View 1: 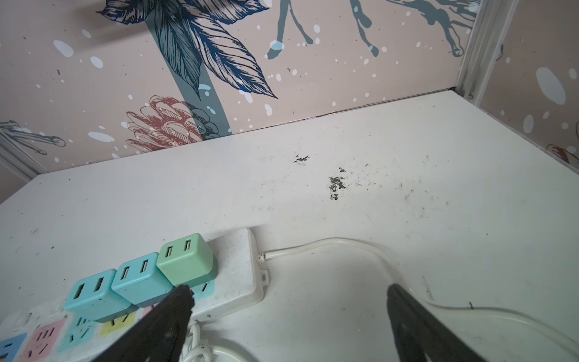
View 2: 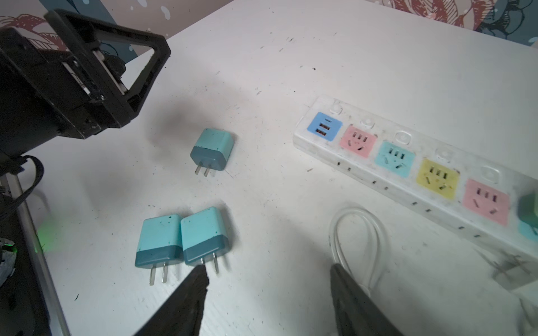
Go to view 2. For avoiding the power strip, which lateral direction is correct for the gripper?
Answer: left
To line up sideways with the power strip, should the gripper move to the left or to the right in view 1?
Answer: left
